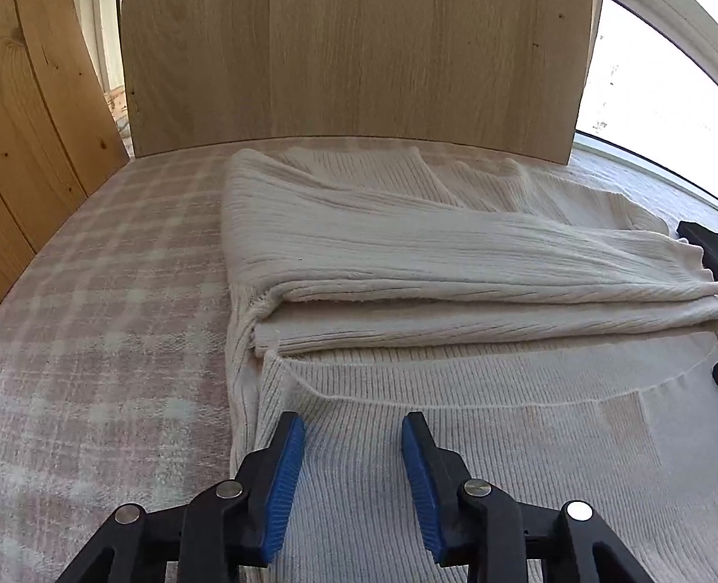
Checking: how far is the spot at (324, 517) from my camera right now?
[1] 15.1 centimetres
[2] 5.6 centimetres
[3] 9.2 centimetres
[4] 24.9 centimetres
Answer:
[3]
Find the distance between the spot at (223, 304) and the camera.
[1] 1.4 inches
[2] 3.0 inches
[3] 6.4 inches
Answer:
[3]
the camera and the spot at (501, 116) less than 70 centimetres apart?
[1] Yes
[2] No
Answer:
[1]
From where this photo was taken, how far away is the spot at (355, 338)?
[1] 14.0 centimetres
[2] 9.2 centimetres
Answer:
[1]
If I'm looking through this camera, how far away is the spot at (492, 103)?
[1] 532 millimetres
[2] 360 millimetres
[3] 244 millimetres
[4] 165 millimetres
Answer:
[2]
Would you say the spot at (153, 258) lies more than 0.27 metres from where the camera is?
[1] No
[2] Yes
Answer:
[1]
